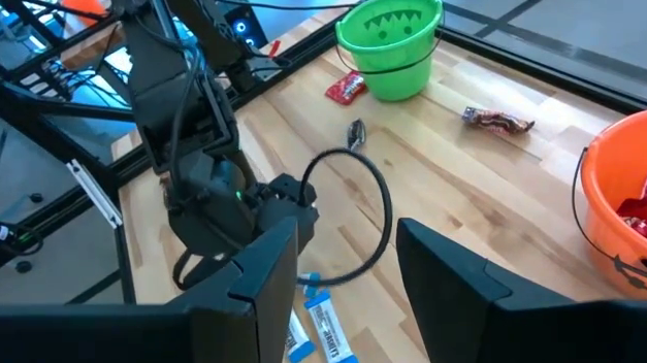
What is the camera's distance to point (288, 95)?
728 mm

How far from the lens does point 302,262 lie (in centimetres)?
47.4

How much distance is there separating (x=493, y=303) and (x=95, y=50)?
1794mm

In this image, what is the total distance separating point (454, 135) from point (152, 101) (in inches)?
16.56

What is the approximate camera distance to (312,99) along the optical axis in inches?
27.17

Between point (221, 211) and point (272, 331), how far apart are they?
0.689ft

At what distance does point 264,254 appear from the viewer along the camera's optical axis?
0.258ft

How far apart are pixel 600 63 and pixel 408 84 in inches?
62.47

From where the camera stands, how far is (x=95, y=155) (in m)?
0.67

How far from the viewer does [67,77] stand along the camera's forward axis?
1528mm

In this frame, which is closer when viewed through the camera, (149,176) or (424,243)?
(424,243)

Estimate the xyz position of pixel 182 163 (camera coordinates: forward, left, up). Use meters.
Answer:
(0.281, 0.118, 0.015)

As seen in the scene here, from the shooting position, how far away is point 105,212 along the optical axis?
645 mm

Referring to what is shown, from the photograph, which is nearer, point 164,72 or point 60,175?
point 164,72

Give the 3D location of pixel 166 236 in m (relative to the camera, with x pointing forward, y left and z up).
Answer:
(0.588, 0.274, -0.097)

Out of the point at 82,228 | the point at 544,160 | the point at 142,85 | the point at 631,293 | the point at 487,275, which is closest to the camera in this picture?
the point at 487,275

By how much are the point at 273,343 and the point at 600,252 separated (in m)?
0.33

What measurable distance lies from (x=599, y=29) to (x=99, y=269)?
291.0cm

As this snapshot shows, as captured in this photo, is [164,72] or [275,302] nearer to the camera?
[275,302]

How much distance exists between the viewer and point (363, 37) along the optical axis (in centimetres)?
60.7

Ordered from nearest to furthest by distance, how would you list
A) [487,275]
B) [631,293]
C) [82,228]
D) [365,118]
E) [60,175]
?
[487,275] < [631,293] < [365,118] < [82,228] < [60,175]

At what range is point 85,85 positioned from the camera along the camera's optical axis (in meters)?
1.60

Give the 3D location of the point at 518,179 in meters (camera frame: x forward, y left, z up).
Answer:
(0.443, -0.259, 0.002)
